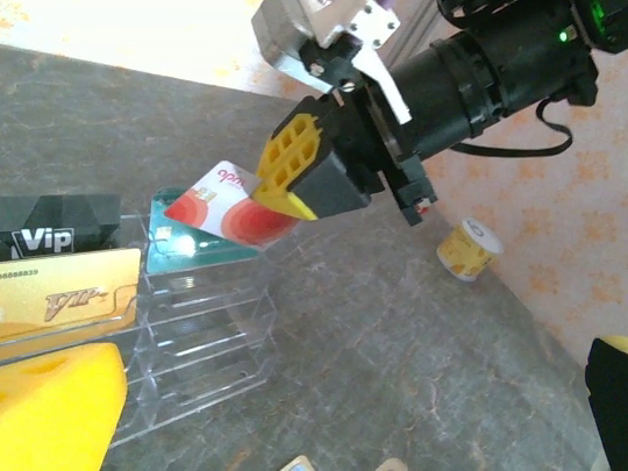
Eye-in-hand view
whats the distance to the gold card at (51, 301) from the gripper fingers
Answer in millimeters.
232
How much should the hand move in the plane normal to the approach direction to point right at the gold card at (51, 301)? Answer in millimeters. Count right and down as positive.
-170, 92
